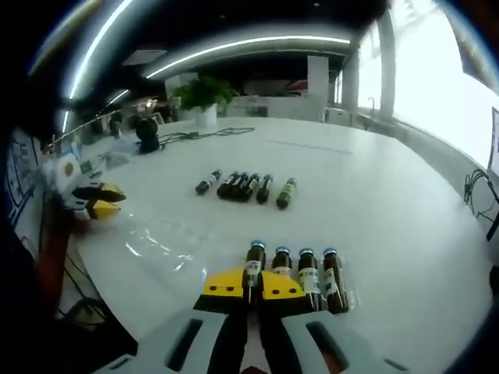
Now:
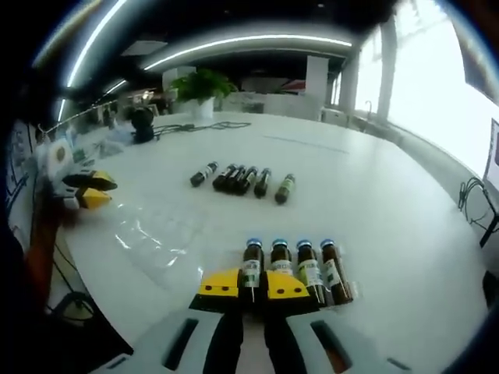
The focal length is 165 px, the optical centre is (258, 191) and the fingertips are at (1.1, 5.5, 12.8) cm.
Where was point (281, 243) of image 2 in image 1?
[283, 250]
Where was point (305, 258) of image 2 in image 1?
[304, 266]
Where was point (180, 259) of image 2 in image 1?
[187, 264]
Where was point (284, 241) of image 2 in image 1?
[286, 249]
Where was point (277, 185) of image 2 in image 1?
[279, 190]
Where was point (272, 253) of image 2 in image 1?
[274, 260]
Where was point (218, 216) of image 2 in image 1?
[223, 223]
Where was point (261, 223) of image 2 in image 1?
[263, 228]
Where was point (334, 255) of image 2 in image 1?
[334, 265]
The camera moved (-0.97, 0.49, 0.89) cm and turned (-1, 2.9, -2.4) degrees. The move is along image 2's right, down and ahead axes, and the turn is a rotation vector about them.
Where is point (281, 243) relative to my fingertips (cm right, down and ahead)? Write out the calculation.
Same point in image 1: (283, 250)
Lens distortion: small
With the camera's turn undone = (283, 250) rotated by (1, -2.9, 2.4) degrees = (272, 247)
Parallax in x = 272 − 281 = -9 px, too small to triangulate
Depth by eye ≈ 15.0 cm
Right of the camera ≈ 2.1 cm
Down from the camera ≈ 4.9 cm
From the fingertips = (right, down, depth) − fingertips = (2.1, 4.9, 15.0) − (1.1, 5.5, 12.8) = (1.0, -0.6, 2.2) cm
Between the fingers? no
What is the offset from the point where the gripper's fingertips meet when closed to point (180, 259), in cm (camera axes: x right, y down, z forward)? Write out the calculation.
Same point in image 1: (187, 264)
Lens distortion: too large to triangulate
Depth by eye ≈ 14.4 cm
Right of the camera ≈ -7.9 cm
Down from the camera ≈ 6.9 cm
From the fingertips = (right, down, depth) − fingertips = (-7.9, 6.9, 14.4) − (1.1, 5.5, 12.8) = (-9.0, 1.4, 1.6) cm
Between the fingers? no
